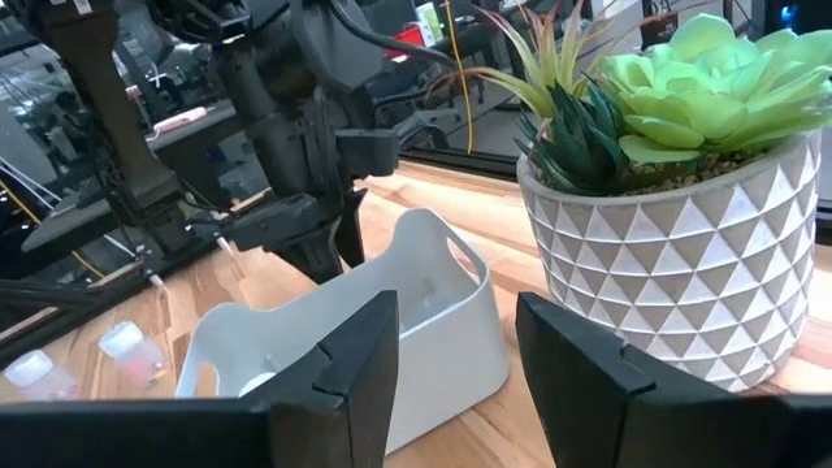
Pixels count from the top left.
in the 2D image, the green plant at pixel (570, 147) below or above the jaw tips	Above.
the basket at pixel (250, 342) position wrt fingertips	14.9 centimeters left, 14.1 centimeters down, 18.8 centimeters forward.
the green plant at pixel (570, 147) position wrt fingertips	5.2 centimeters right, 2.7 centimeters up, 8.8 centimeters forward.
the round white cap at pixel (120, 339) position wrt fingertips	30.2 centimeters left, 17.8 centimeters down, 24.3 centimeters forward.
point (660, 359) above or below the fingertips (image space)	Below.
